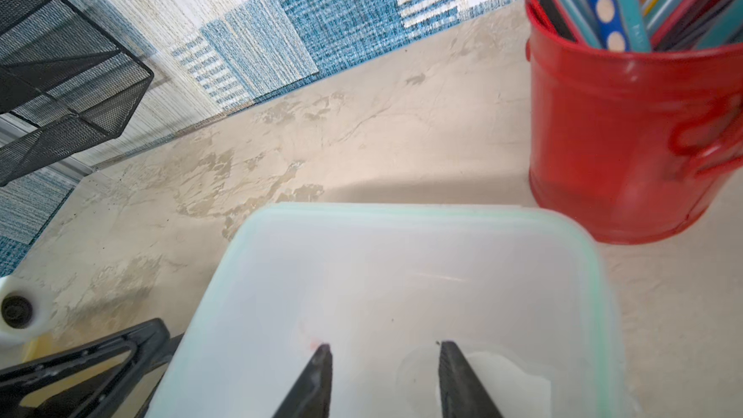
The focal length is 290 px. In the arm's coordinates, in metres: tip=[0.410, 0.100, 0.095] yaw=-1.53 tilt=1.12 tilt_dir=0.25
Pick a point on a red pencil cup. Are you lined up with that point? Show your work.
Red pencil cup: at (622, 139)
Going straight down, the gripper lands at: (449, 388)
Gap right in the picture ≈ 0.093 m
Gap up in the picture ≈ 0.068 m
Picture right, in the arm's axes = (cos(yaw), sin(yaw)) = (cos(-1.53), sin(-1.53)) = (0.041, -0.999)
Picture up, in the arm's axes = (-sin(yaw), cos(yaw)) = (0.999, 0.041)
Move = gap right · picture right + gap up · picture up = 0.093 · (0.041, -0.999) + 0.068 · (0.999, 0.041) = (0.072, -0.090) m
New position = tip + move = (0.410, 0.100) + (0.072, -0.090) = (0.482, 0.010) m
Distance to move = √(0.072² + (-0.090)²) = 0.115 m
Lined up (within 0.02 m)? 0.115 ≥ 0.02, so no
